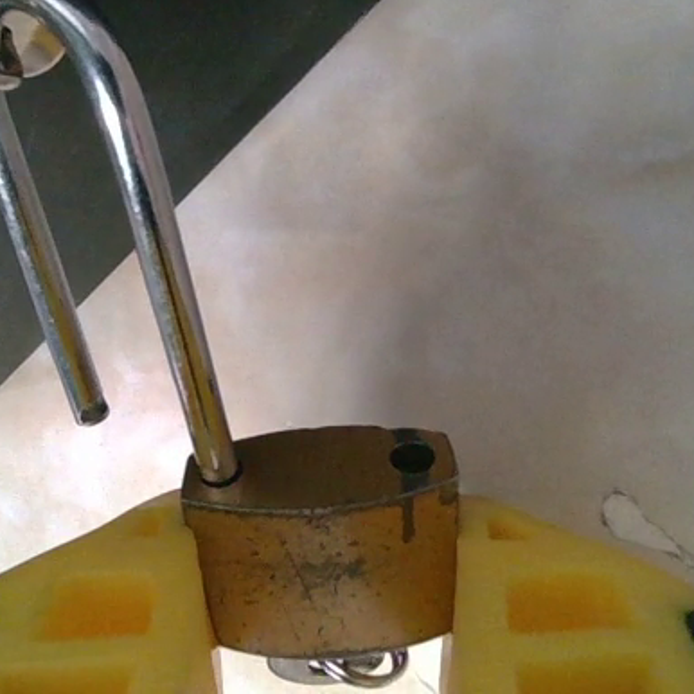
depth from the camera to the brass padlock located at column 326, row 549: 8 centimeters
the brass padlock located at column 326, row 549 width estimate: 3 centimeters
